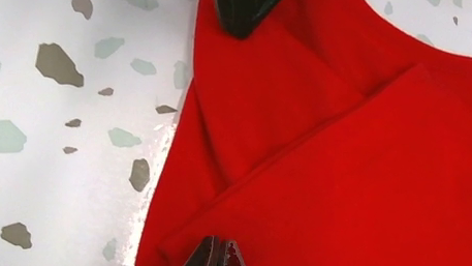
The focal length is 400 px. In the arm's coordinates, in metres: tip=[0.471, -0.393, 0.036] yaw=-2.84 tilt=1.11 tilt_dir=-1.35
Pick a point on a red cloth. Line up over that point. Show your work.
Red cloth: pixel (381, 171)
Going straight down, the gripper lands at: (214, 251)
Offset right in the picture ~ 0.074 m
Offset up in the picture ~ 0.035 m
Picture right, in the arm's axes = (cos(yaw), sin(yaw)) = (cos(-2.84), sin(-2.84)) = (-0.955, -0.297)
Picture up, in the arm's axes = (-sin(yaw), cos(yaw)) = (0.297, -0.955)
Move = offset right * picture right + offset up * picture up = 0.074 * (-0.955, -0.297) + 0.035 * (0.297, -0.955) = (-0.060, -0.055) m
New position = tip + move = (0.471, -0.393) + (-0.060, -0.055) = (0.411, -0.448) m
Length of the move = sqrt((-0.060)**2 + (-0.055)**2) = 0.081 m
Lined up to begin with (within 0.02 m)? 0.081 >= 0.02, so no
